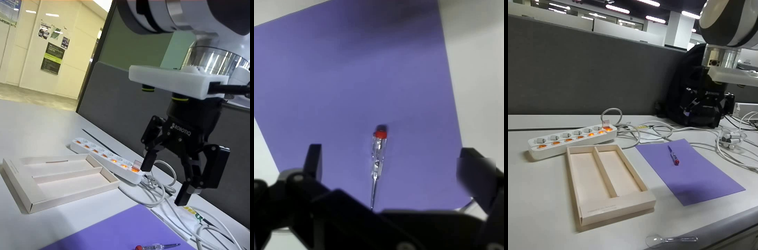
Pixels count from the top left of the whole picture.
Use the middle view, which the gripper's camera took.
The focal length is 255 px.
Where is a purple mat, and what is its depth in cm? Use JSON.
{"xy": [342, 87], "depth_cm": 32.9}
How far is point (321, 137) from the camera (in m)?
0.35
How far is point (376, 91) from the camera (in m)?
0.33
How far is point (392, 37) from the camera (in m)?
0.31
